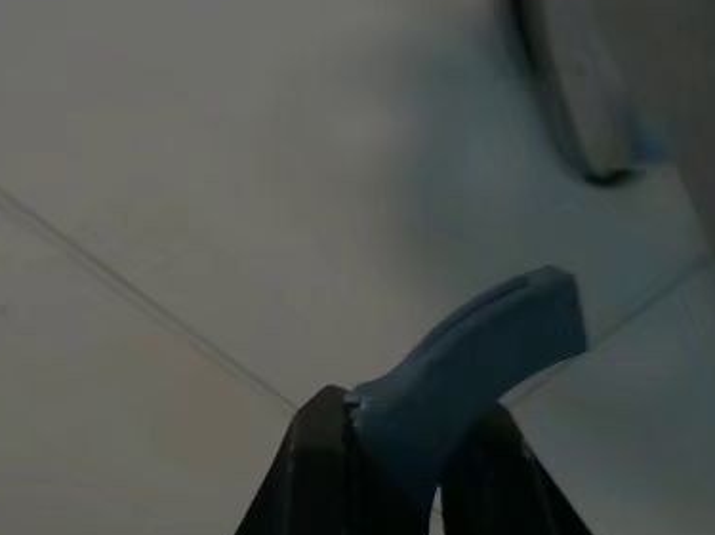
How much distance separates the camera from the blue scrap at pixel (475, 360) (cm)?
Around 8.6 centimeters
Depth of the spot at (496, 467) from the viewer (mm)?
Around 80 millimeters
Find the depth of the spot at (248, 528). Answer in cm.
Around 7.4 centimeters
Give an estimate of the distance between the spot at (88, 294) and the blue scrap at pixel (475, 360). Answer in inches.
Around 24.3 inches
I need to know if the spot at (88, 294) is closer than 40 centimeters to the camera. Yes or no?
No
